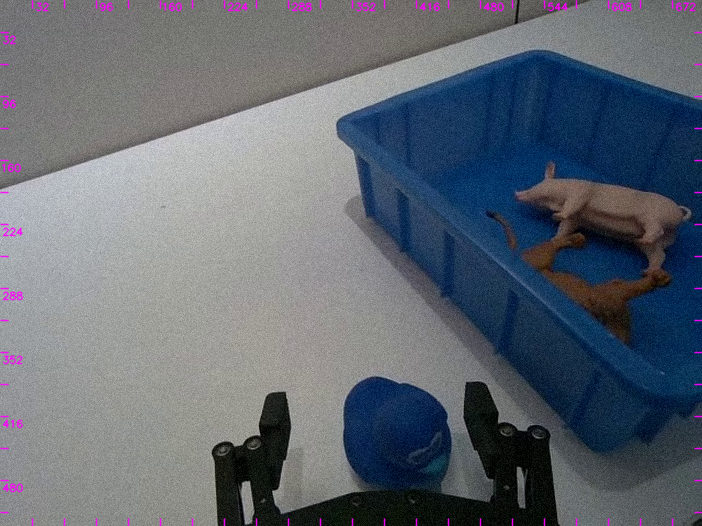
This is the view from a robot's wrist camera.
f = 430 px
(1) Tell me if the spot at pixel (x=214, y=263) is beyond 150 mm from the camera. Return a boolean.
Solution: true
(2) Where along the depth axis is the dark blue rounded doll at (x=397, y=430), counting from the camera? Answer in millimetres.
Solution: roughly 159 mm
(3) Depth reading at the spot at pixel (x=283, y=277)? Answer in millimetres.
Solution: roughly 277 mm
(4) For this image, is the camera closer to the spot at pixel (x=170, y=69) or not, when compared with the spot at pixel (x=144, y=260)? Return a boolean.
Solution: false
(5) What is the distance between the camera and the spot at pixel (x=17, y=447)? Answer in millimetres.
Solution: roughly 209 mm
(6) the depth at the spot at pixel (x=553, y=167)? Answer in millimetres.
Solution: roughly 278 mm
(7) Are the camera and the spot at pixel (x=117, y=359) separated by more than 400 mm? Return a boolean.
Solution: false
